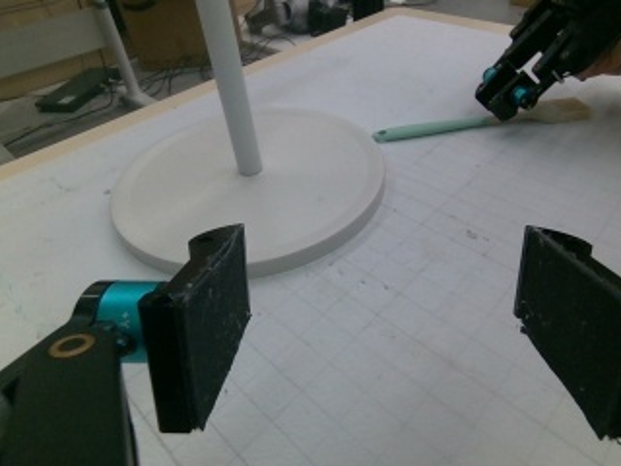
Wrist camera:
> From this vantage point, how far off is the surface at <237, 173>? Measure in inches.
13.0 in, roughly.
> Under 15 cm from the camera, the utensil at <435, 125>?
No.
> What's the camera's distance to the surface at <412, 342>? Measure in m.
The camera is 0.217 m from the surface at <412, 342>.
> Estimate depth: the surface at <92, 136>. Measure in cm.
That's 43.7 cm.
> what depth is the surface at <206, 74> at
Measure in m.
Maybe 2.187 m.
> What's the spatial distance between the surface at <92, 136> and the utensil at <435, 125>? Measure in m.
I'd say 0.338 m.
